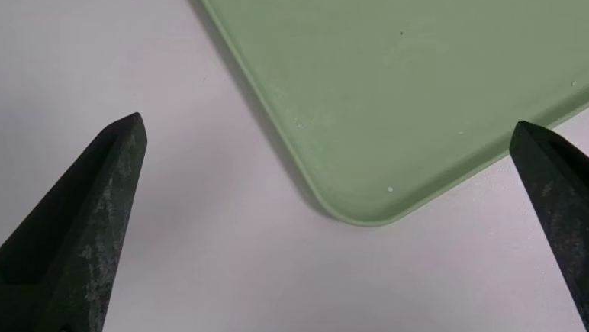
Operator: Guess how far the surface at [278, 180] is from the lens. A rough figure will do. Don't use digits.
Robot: twenty-eight centimetres
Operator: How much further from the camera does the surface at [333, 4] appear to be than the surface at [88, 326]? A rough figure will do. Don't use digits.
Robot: nineteen centimetres
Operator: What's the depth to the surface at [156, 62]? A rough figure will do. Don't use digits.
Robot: twenty-eight centimetres
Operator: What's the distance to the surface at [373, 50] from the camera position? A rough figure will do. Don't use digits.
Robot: twenty-eight centimetres
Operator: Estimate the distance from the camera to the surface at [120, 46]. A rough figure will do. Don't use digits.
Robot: twenty-eight centimetres
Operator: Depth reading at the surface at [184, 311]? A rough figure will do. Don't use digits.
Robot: twenty-eight centimetres
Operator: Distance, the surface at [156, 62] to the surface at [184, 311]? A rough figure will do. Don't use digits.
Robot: fourteen centimetres
